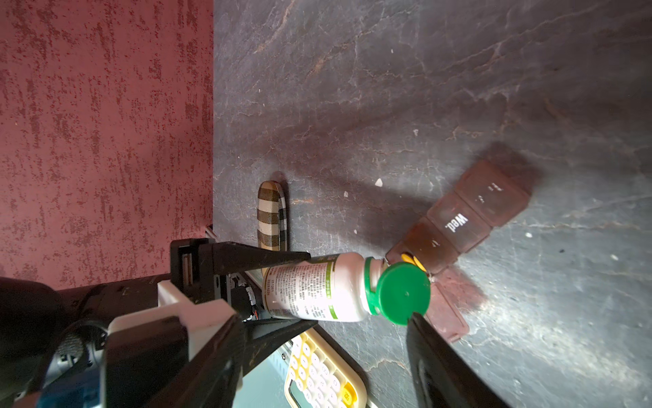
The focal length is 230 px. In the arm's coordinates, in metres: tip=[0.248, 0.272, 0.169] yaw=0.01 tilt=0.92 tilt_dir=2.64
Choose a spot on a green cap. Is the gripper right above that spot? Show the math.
Green cap: at (401, 295)
Spot straight below the gripper: (424, 270)
Offset right in the picture ≈ -0.009 m
Offset up in the picture ≈ -0.016 m
Picture right, in the arm's axes = (cos(yaw), sin(yaw)) = (cos(0.01), sin(0.01)) = (1.000, 0.010)
Picture up, in the arm's axes = (-sin(yaw), cos(yaw)) = (-0.010, 1.000)
Move = offset right × picture right + offset up × picture up = -0.009 × (1.000, 0.010) + (-0.016) × (-0.010, 1.000) = (-0.009, -0.016) m
Goal = tip + move = (0.248, 0.272) + (-0.009, -0.016) = (0.239, 0.256) m
Distance to move = √((-0.009)² + (-0.016)²) = 0.018 m
Lined up (within 0.02 m)? 0.018 < 0.02, so yes
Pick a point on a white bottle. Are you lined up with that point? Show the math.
White bottle: at (342, 286)
Spot straight below the gripper: (424, 270)
Offset right in the picture ≈ -0.044 m
Offset up in the picture ≈ -0.016 m
Picture right, in the arm's axes = (cos(yaw), sin(yaw)) = (cos(0.01), sin(0.01)) = (1.000, 0.010)
Picture up, in the arm's axes = (-sin(yaw), cos(yaw)) = (-0.010, 1.000)
Move = offset right × picture right + offset up × picture up = -0.044 × (1.000, 0.010) + (-0.016) × (-0.010, 1.000) = (-0.044, -0.016) m
Goal = tip + move = (0.248, 0.272) + (-0.044, -0.016) = (0.204, 0.256) m
Distance to move = √((-0.044)² + (-0.016)²) = 0.047 m
Lined up (within 0.02 m)? 0.047 ≥ 0.02, so no
